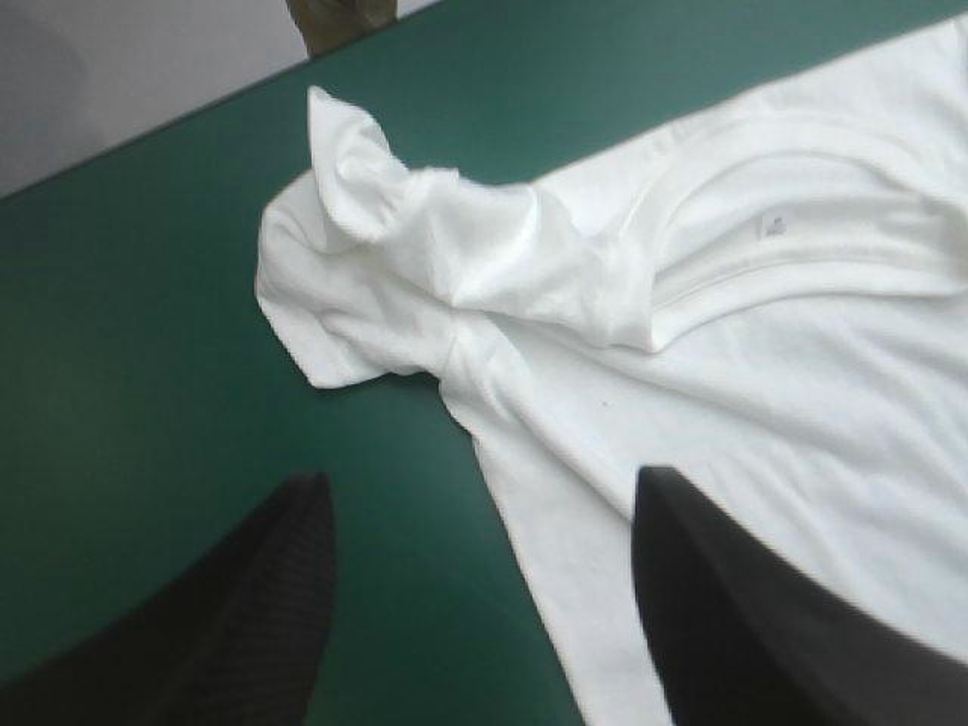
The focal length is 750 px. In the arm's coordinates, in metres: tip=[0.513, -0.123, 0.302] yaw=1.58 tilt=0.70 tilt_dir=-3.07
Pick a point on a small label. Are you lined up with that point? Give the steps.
Small label: pixel (770, 229)
Going straight down, the gripper lands at: (514, 562)
Gap right in the picture ≈ 0.132 m
Gap up in the picture ≈ 0.153 m
Picture right, in the arm's axes = (cos(yaw), sin(yaw)) = (cos(1.58), sin(1.58)) = (-0.009, 1.000)
Picture up, in the arm's axes = (-sin(yaw), cos(yaw)) = (-1.000, -0.009)
Move = gap right × picture right + gap up × picture up = 0.132 × (-0.009, 1.000) + 0.153 × (-1.000, -0.009) = (-0.154, 0.131) m
New position = tip + move = (0.513, -0.123) + (-0.154, 0.131) = (0.359, 0.008) m
Distance to move = √((-0.154)² + 0.131²) = 0.202 m
Lined up (within 0.02 m)? 0.202 ≥ 0.02, so no
